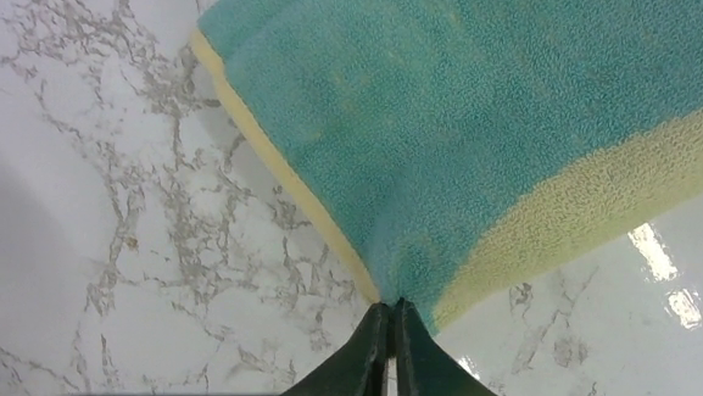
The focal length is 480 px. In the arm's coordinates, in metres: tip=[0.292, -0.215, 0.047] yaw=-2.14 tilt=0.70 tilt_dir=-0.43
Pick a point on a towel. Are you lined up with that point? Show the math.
Towel: at (469, 122)
Going straight down, the gripper lands at: (403, 286)
Gap right in the picture ≈ 0.024 m
Gap up in the picture ≈ 0.058 m
Picture right, in the arm's axes = (cos(yaw), sin(yaw)) = (cos(-2.14), sin(-2.14)) = (-0.539, -0.842)
Picture up, in the arm's axes = (-sin(yaw), cos(yaw)) = (0.842, -0.539)
Move = gap right × picture right + gap up × picture up = 0.024 × (-0.539, -0.842) + 0.058 × (0.842, -0.539) = (0.036, -0.051) m
Goal = tip + move = (0.292, -0.215) + (0.036, -0.051) = (0.328, -0.266) m
Distance to move = √(0.036² + (-0.051)²) = 0.062 m
Lined up (within 0.02 m)? 0.062 ≥ 0.02, so no
